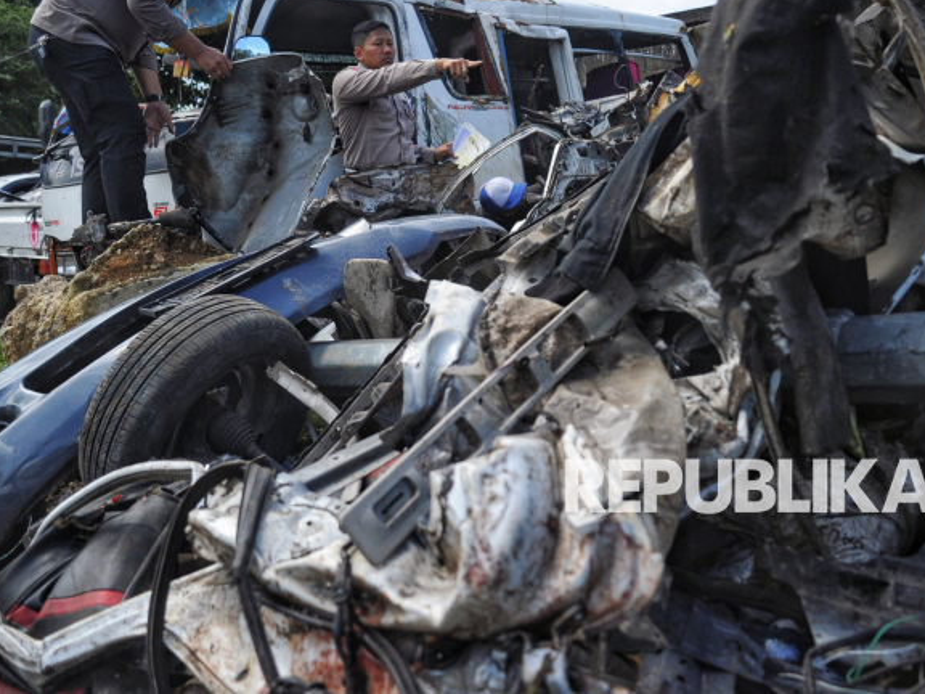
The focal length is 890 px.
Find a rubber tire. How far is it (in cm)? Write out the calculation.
Position in the image: (187, 378)
Endpoints: (79, 434), (299, 333)
Size in pixels = sqrt((299 - 79)**2 + (434 - 333)**2) = 242 px
True size ~ 62.6 cm
Depth = focal length * true size / size in pixels = 890 * 62.6 / 242 = 230.2 cm
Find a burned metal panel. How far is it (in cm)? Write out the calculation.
Position in the image: (254, 151)
Endpoints: (220, 238), (296, 55)
Size in pixels = sqrt((296 - 220)**2 + (238 - 55)**2) = 198 px
True size ~ 87.0 cm
Depth = focal length * true size / size in pixels = 890 * 87.0 / 198 = 391.1 cm
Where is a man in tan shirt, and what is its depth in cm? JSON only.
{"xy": [127, 36], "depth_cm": 377.7}
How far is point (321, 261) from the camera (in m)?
3.038
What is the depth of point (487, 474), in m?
1.563
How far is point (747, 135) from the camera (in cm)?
165.2
